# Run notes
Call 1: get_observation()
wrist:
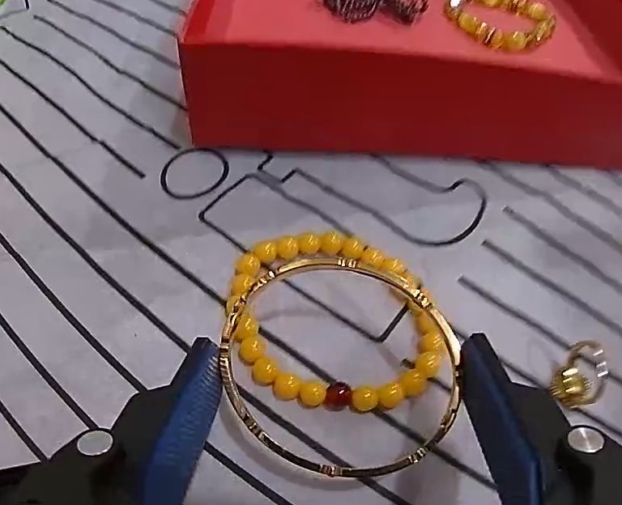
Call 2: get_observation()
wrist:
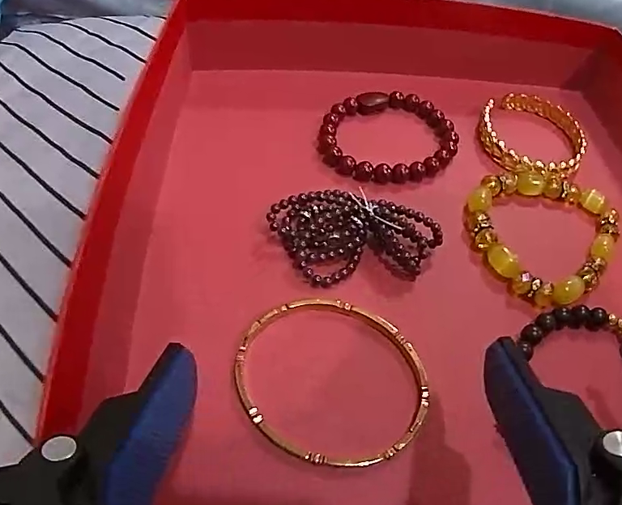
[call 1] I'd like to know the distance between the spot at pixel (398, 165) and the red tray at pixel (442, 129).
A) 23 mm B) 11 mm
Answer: A)
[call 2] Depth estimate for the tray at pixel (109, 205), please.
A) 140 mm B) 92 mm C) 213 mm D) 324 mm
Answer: A)
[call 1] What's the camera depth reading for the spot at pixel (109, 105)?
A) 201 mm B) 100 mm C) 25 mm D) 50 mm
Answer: A)
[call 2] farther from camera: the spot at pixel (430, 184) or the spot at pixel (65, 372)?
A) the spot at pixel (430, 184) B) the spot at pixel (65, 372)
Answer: A)
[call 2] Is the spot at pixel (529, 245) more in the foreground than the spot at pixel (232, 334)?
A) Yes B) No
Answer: B)
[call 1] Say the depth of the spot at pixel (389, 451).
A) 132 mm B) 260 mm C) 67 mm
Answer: A)
